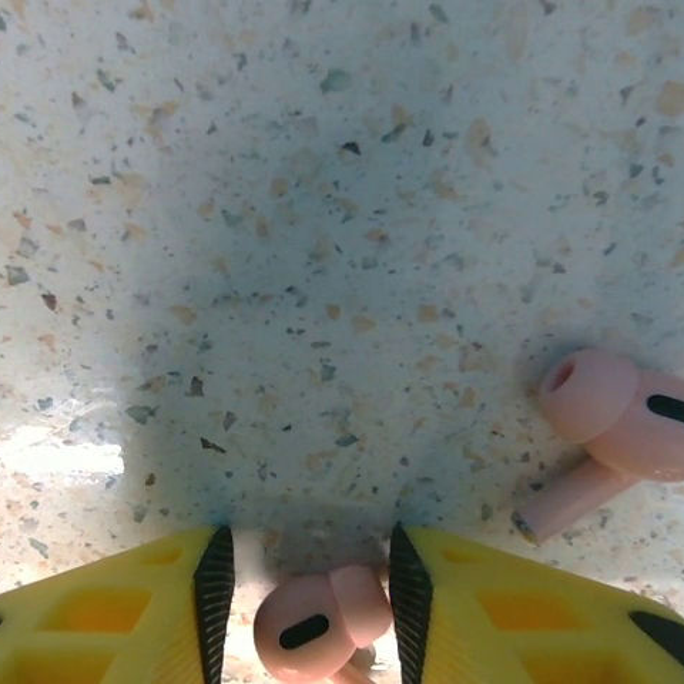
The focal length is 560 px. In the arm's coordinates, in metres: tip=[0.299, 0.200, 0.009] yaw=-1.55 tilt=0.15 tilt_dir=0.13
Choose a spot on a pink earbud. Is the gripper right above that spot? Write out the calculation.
Pink earbud: pixel (646, 423)
Spot straight below the gripper: (309, 554)
Error right in the image ≈ 0.043 m
Error up in the image ≈ 0.030 m
Image right, in the arm's axes = (cos(yaw), sin(yaw)) = (cos(-1.55), sin(-1.55)) = (0.021, -1.000)
Image up, in the arm's axes = (-sin(yaw), cos(yaw)) = (1.000, 0.021)
Move = error right × image right + error up × image up = 0.043 × (0.021, -1.000) + 0.030 × (1.000, 0.021) = (0.031, -0.042) m
Goal = tip + move = (0.299, 0.200) + (0.031, -0.042) = (0.330, 0.158) m
Length of the move = √(0.031² + (-0.042)²) = 0.052 m
Lined up (within 0.02 m)? 0.052 ≥ 0.02, so no
